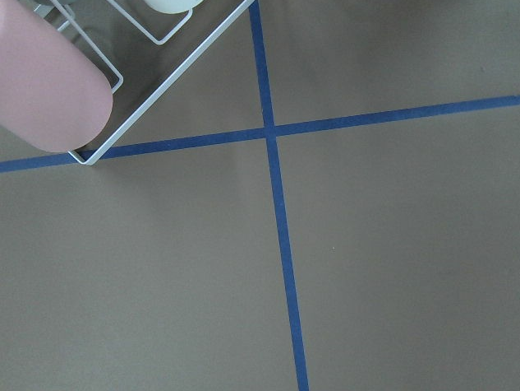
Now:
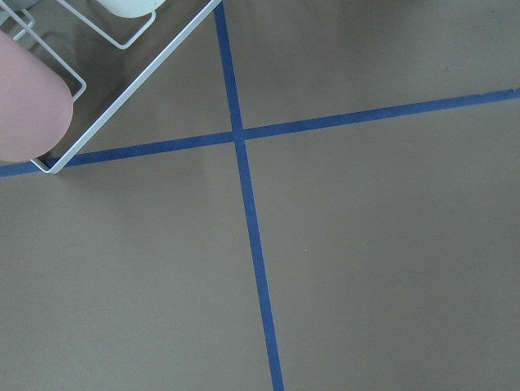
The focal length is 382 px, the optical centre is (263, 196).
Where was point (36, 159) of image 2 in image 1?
[73, 151]
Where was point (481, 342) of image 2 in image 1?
[509, 346]
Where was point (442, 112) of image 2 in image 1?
[475, 113]
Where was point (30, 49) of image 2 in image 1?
[72, 41]
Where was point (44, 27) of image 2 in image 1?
[83, 22]
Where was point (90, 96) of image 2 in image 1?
[126, 91]
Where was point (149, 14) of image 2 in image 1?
[187, 11]
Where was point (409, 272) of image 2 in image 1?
[437, 273]
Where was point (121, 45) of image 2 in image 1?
[158, 41]
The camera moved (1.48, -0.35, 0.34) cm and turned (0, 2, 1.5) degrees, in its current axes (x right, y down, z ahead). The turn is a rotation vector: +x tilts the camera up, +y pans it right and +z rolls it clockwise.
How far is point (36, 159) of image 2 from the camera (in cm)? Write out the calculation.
Match in image 1: (73, 151)
Lens distortion: small
Without the rotation = (73, 151) rotated by (0, -2, -1.5) degrees = (55, 155)
Shift in x = 55 − 36 = 19 px
Pixels from centre = 55 − 263 = -208 px
Depth = (focal length × move right − pixels from centre × move ahead) / shift = (382 × 1.48 − (-208) × 0.34) / 19 = (565.36 − (-70.72)) / 19 = 636.08 / 19 = 33.5 cm
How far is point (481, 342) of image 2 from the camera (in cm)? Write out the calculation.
Match in image 1: (509, 346)
Lens distortion: small
Without the rotation = (509, 346) rotated by (0, -2, -1.5) degrees = (494, 337)
Shift in x = 494 − 481 = 13 px
Pixels from centre = 494 − 263 = 231 px
Depth = (focal length × move right − pixels from centre × move ahead) / shift = (382 × 1.48 − 231 × 0.34) / 13 = (565.36 − 78.54) / 13 = 486.82 / 13 = 37.4 cm
